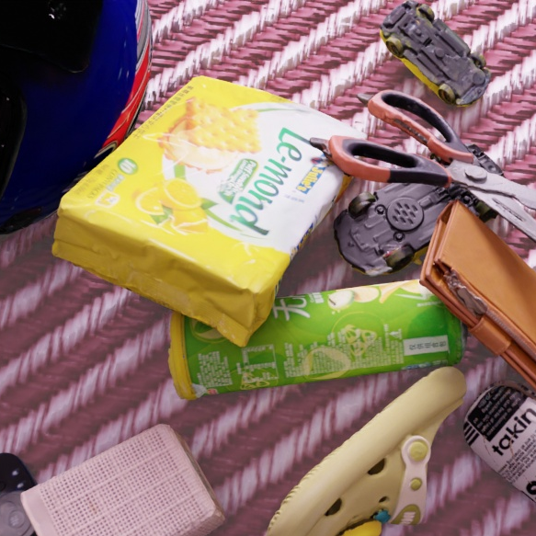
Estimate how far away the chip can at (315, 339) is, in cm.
64.0
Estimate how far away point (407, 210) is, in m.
0.66
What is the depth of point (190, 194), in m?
0.60
